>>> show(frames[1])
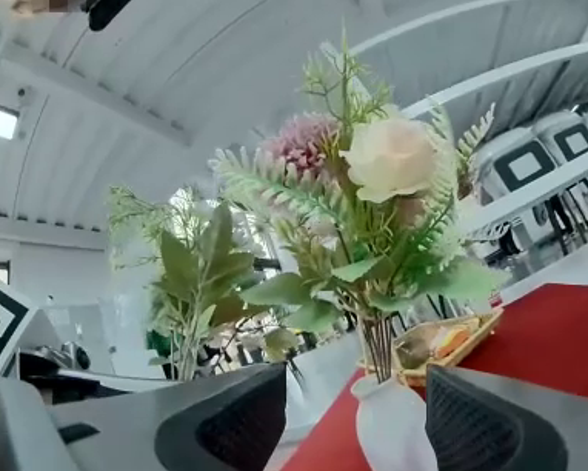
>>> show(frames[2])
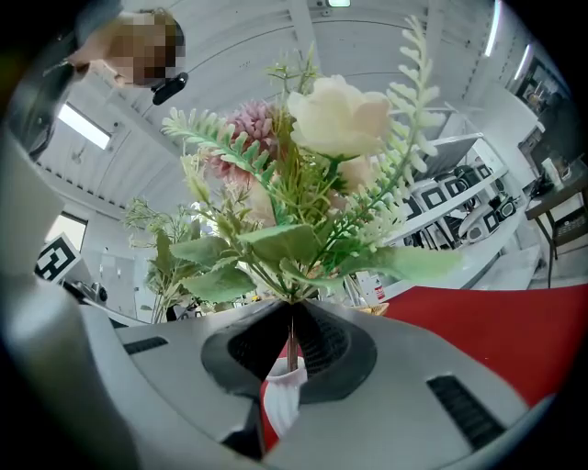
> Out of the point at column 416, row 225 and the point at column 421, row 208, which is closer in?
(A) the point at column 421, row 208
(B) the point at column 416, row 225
(B) the point at column 416, row 225
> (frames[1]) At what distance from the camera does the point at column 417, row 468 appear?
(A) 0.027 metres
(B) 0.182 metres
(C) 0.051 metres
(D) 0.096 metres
(D) 0.096 metres
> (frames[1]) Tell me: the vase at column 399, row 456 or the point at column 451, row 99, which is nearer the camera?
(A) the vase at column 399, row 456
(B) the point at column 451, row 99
(A) the vase at column 399, row 456
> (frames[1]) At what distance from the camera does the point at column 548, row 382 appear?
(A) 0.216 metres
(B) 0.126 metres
(B) 0.126 metres
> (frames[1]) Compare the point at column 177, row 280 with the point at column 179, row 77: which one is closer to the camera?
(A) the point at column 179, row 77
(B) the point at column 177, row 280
(B) the point at column 177, row 280
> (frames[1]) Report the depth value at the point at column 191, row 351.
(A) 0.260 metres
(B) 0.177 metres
(B) 0.177 metres
